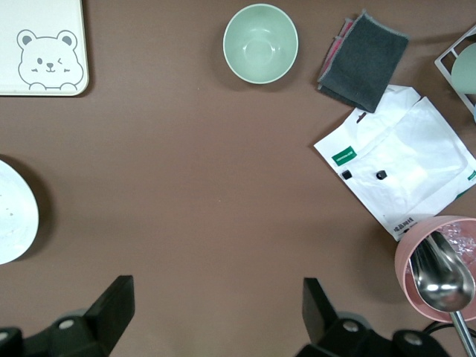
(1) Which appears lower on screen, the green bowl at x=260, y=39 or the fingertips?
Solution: the fingertips
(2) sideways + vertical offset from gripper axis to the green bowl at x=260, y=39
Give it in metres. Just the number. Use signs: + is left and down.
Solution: (-0.050, -0.261)
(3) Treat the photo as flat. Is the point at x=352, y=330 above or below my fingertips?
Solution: below
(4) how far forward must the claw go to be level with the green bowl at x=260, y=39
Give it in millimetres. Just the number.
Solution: 359
